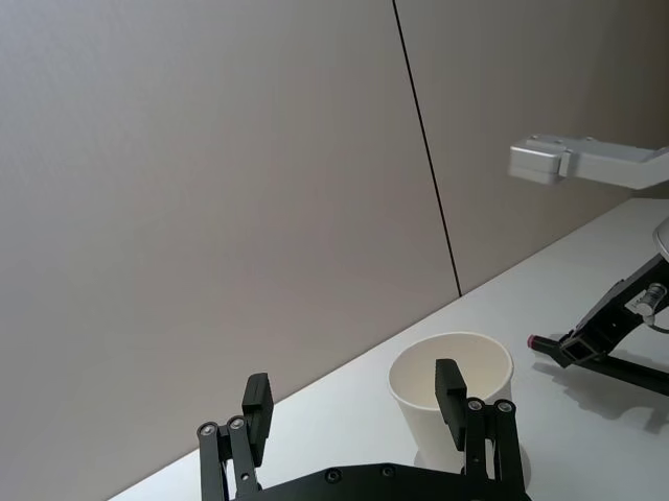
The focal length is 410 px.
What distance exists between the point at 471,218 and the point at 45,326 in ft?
1.74

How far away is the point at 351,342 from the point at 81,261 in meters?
0.32

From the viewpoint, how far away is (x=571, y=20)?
2.032 ft

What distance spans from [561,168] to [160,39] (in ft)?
1.22

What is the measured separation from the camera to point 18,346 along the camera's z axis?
1.224 ft

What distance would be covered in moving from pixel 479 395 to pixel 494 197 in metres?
0.37

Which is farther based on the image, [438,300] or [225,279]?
[438,300]

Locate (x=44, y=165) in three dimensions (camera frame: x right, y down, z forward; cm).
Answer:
(-26.0, -7.1, 36.3)

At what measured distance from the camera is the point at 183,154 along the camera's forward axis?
41.4 cm

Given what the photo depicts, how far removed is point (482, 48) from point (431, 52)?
3.43 inches

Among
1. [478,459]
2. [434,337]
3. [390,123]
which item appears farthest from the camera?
[390,123]

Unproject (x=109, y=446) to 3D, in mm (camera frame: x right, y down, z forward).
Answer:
(-235, 209, 421)

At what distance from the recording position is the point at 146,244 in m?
0.41

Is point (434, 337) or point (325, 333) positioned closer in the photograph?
point (434, 337)

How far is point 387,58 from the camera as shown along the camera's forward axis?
1.641 ft

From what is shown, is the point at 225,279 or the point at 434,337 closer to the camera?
the point at 434,337

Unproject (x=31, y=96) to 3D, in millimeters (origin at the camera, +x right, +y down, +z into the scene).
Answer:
(-263, -128, 352)

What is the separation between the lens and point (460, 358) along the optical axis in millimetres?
325

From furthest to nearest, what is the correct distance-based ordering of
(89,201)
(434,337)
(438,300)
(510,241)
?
1. (510,241)
2. (438,300)
3. (89,201)
4. (434,337)

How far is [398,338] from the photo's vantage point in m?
0.56

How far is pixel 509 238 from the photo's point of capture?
64.0cm

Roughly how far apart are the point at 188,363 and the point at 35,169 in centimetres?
23.9

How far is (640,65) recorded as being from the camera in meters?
0.71
